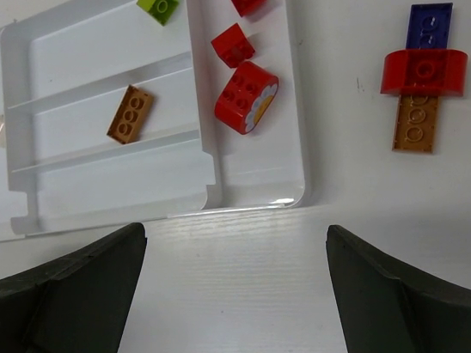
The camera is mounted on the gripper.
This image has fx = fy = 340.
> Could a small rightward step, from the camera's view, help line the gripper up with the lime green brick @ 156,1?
no
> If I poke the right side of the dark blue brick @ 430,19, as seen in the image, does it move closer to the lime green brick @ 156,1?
yes
